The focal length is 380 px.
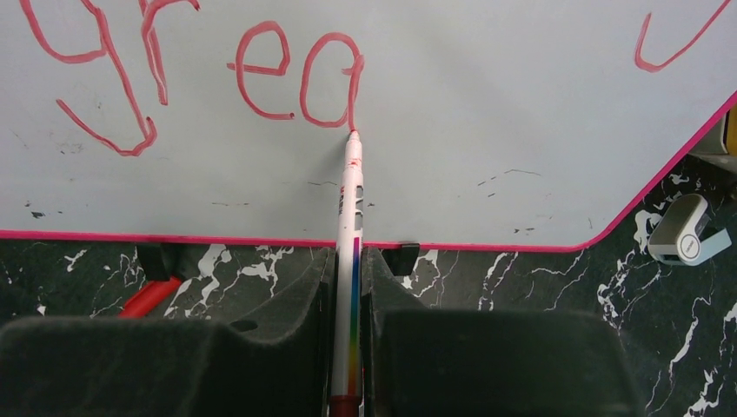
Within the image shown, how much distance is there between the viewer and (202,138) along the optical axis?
181 millimetres

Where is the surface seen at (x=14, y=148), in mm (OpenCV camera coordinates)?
(-167, -30, 175)

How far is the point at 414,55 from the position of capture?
161 mm

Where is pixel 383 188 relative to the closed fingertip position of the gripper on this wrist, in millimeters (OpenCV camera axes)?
(16, -32, 67)

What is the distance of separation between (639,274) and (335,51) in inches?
13.07

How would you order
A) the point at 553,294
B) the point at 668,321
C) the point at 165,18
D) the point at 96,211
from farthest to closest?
1. the point at 668,321
2. the point at 553,294
3. the point at 96,211
4. the point at 165,18

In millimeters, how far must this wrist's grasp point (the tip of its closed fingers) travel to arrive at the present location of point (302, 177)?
73

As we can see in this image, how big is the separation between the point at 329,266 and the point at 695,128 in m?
0.222

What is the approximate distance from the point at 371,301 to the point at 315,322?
0.015 metres

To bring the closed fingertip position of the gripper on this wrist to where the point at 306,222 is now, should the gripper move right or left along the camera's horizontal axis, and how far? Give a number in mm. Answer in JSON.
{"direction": "left", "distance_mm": 31}

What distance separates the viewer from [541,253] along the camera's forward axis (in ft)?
1.025

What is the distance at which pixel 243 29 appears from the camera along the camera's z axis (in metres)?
0.147

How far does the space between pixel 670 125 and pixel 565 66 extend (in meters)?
0.084

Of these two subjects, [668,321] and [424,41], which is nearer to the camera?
[424,41]

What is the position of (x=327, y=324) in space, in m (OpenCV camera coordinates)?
(-0.012, 0.031, 0.103)

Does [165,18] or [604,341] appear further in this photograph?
[165,18]

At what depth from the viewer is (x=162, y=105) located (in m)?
0.167

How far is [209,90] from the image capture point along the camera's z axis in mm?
164

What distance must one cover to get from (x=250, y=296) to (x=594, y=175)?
235 mm

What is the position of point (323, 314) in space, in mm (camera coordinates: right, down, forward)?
(-12, 26, 96)

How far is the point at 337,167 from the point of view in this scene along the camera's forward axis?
0.202m

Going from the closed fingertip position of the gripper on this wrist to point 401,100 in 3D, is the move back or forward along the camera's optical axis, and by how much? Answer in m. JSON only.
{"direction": "forward", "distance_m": 0.028}

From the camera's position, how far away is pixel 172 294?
249mm

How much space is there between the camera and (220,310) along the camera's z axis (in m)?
0.254

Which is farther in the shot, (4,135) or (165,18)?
(4,135)

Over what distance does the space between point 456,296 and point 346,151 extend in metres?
0.167

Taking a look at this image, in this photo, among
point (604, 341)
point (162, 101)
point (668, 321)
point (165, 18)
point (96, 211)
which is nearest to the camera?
point (604, 341)
